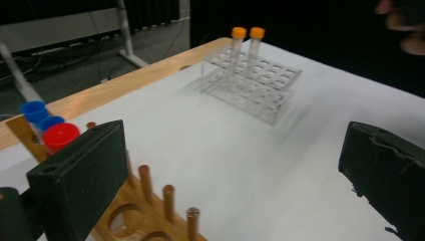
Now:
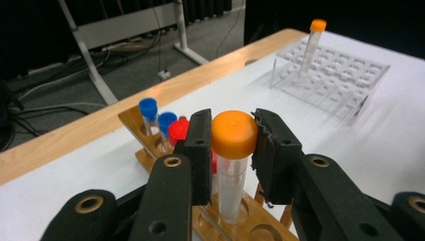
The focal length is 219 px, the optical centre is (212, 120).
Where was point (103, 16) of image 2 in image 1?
[32, 17]
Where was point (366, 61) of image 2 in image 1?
[283, 66]
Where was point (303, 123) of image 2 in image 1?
[229, 125]
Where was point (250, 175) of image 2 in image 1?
[172, 181]
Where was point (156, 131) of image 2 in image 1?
hidden
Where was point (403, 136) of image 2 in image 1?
[315, 133]
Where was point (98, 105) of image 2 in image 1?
hidden
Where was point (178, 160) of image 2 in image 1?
on the gripper
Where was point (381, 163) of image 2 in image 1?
[296, 159]
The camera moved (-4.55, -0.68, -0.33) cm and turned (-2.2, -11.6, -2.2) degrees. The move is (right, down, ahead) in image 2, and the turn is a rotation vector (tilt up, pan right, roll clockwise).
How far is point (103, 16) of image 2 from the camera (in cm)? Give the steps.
Match in image 1: (32, 17)
Lens distortion: small
Corrected for the turn = (32, 17) rotated by (2.2, 11.6, 2.2) degrees = (98, 15)
Shift in x = 98 - 103 = -5 px, too small to triangulate
Estimated depth ≈ 173.8 cm
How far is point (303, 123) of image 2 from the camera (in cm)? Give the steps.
Match in image 1: (229, 125)
Lens distortion: small
Corrected for the turn = (229, 125) rotated by (2.2, 11.6, 2.2) degrees = (275, 118)
Shift in x = 275 - 303 = -28 px
Pixels from centre = 275 - 212 = 63 px
Depth = (focal length × move right - pixels from centre × move ahead) / shift = (219 × (-4.55) - 63 × (-0.33)) / (-28) = (-996.45 - (-20.79)) / (-28) = -975.66 / (-28) = 34.8 cm
